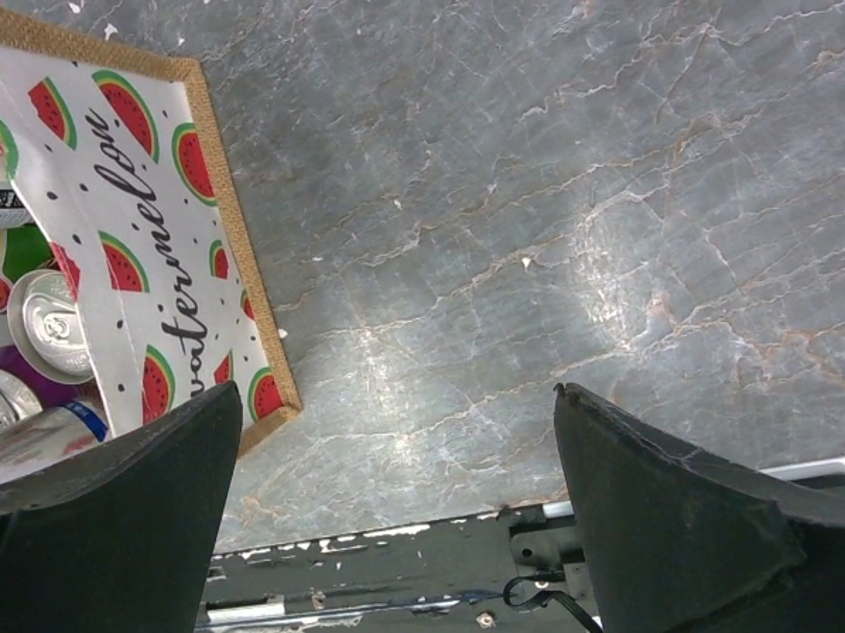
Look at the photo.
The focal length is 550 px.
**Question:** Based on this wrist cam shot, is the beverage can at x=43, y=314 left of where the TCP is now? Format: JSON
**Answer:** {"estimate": true}

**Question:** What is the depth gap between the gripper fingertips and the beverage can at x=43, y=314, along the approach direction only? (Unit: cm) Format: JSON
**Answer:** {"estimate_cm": 8.3}

